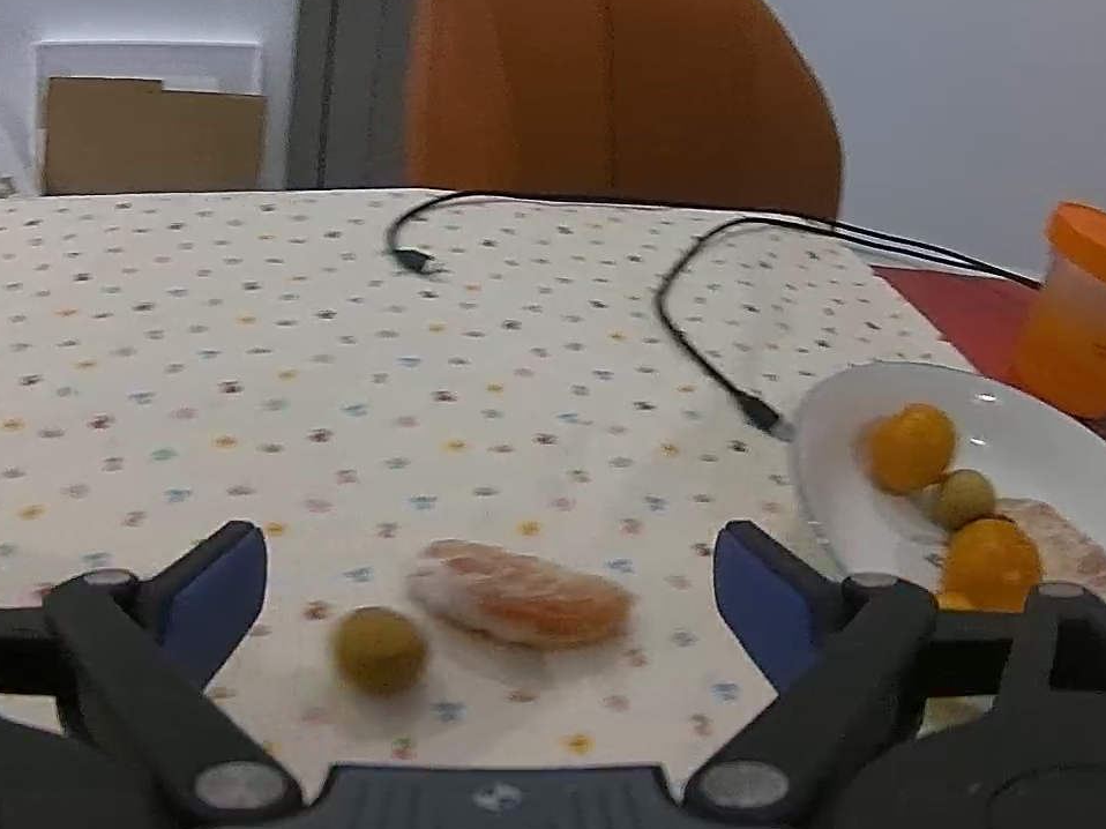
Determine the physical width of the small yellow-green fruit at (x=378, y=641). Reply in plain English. I'd say 26 mm.
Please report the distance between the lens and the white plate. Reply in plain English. It's 346 mm away.
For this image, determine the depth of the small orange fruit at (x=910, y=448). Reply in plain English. 323 mm, roughly.
